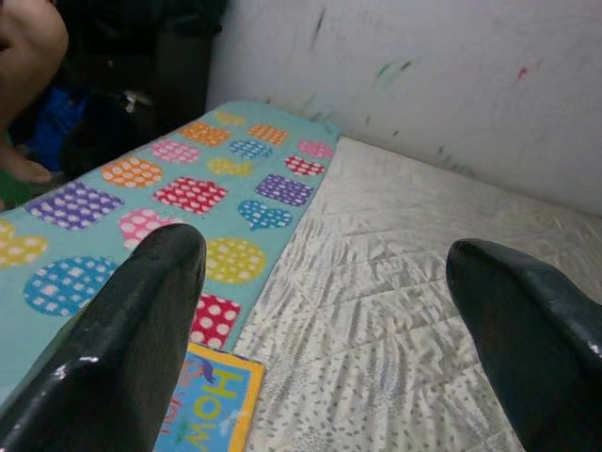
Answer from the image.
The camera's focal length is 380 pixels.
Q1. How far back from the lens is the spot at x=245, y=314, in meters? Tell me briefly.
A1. Relative to the camera, the spot at x=245, y=314 sits at a depth of 0.596 m.

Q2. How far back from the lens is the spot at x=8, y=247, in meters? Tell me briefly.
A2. Relative to the camera, the spot at x=8, y=247 sits at a depth of 0.593 m.

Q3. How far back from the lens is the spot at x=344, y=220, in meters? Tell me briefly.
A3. Relative to the camera, the spot at x=344, y=220 sits at a depth of 0.912 m.

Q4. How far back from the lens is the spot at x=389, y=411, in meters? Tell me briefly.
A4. Relative to the camera, the spot at x=389, y=411 sits at a depth of 0.512 m.

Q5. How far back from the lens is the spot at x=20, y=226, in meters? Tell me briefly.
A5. Relative to the camera, the spot at x=20, y=226 sits at a depth of 0.636 m.

